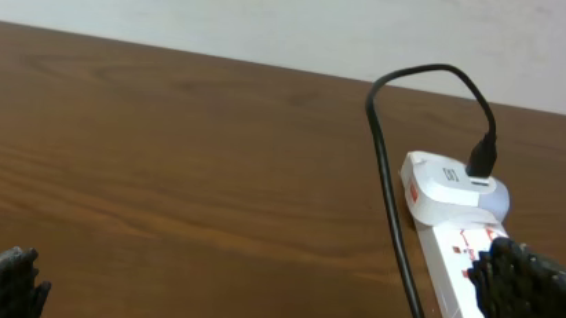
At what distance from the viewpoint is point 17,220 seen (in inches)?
12.35

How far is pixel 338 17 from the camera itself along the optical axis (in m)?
0.579

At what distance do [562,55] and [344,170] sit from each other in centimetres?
37.5

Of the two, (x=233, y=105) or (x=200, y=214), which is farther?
(x=233, y=105)

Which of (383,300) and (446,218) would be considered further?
(446,218)

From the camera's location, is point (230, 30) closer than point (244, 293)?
No

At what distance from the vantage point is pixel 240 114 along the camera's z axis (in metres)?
0.486

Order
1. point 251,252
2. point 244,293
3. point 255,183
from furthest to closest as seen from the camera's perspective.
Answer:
point 255,183 > point 251,252 > point 244,293

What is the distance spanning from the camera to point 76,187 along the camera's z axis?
35.2cm

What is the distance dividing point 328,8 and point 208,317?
428 mm

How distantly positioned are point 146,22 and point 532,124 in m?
0.513

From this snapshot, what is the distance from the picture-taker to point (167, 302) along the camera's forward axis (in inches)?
11.13

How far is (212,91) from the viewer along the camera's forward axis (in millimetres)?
522

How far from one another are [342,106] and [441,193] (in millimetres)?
218

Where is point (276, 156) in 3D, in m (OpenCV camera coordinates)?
(-0.007, -0.003, 0.434)

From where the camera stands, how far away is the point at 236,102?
0.508 metres

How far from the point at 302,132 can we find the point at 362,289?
19.8cm

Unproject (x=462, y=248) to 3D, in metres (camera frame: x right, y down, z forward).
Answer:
(0.126, 0.062, 0.331)

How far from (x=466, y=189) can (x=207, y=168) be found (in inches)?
8.33

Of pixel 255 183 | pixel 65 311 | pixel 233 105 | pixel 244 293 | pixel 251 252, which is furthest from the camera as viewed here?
pixel 233 105

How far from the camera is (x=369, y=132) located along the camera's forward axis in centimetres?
49.7

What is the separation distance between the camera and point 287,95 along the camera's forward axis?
540mm

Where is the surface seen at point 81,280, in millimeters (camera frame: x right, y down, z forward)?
(-130, 78, 284)
